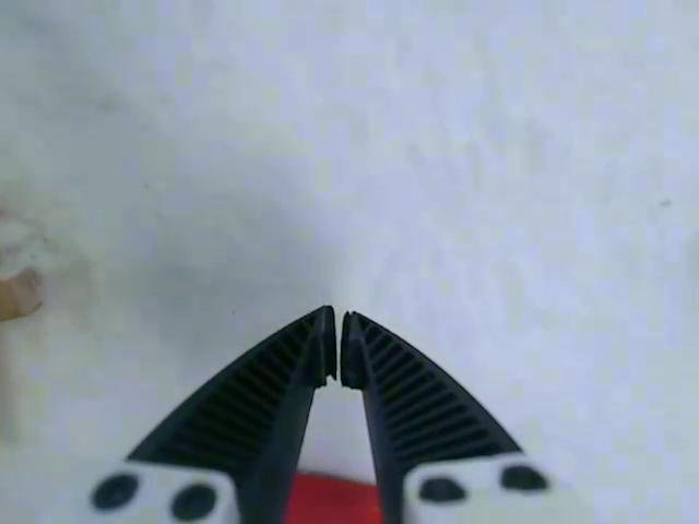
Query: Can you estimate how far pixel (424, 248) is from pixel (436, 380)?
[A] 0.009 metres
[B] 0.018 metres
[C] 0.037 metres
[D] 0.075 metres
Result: C
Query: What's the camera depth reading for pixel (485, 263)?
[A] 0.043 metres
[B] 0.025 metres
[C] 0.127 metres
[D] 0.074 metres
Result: C
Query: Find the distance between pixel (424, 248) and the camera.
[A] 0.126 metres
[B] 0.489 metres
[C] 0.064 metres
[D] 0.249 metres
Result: A
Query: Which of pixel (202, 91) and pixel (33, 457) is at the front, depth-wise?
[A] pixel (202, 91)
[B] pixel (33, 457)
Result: A
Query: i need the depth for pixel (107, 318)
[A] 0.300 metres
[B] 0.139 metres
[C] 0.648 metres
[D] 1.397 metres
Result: B
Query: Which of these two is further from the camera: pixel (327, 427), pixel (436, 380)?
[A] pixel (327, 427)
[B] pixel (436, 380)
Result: A
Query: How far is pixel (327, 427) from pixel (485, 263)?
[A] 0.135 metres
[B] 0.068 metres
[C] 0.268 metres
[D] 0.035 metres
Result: B
